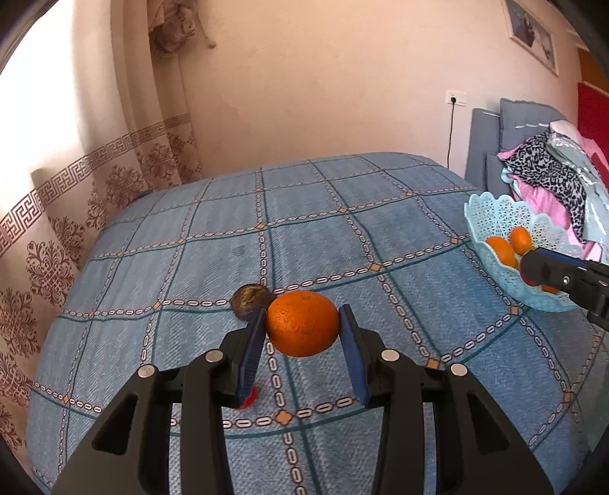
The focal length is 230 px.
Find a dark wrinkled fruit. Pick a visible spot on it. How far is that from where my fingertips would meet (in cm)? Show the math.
Where the fingertips would meet: pixel (301, 312), depth ≈ 13.1 cm
Dark wrinkled fruit: pixel (250, 296), depth ≈ 21.1 cm
Forward = object depth - fingertip depth = 21.1 - 13.1 = 8.0 cm
Right of the fingertips ≈ -4.7 cm
Down from the fingertips ≈ 0.7 cm
Distance = sqrt(forward^2 + right^2 + down^2) = sqrt(8.0^2 + (-4.7)^2 + 0.7^2) = 9.3 cm
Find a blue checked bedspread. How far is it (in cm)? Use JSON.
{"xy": [369, 231], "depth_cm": 30.5}
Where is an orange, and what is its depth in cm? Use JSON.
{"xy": [303, 325], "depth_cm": 10.6}
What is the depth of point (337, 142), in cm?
113.9
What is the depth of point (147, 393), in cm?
5.3
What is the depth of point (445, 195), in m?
0.361
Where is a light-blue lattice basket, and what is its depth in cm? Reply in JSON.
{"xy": [489, 217], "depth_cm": 25.4}
